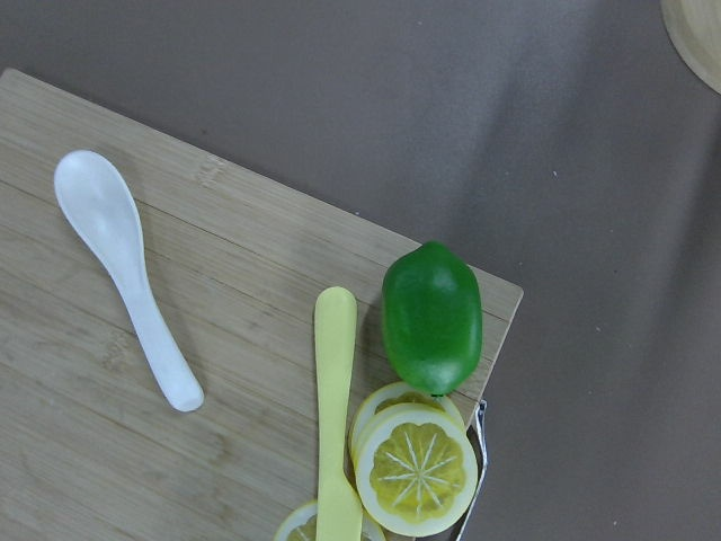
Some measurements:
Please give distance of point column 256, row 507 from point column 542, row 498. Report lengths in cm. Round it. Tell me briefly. Estimated: 15 centimetres.
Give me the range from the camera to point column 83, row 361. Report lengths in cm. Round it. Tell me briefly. Looks like 28 centimetres.
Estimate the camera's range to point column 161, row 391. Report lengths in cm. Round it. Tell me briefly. The depth is 28 centimetres.
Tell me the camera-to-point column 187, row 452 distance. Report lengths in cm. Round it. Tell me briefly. That's 27 centimetres.
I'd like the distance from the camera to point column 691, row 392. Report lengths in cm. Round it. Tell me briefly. Approximately 28 centimetres.
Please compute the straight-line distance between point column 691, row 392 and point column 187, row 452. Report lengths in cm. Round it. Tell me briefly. Approximately 27 centimetres.
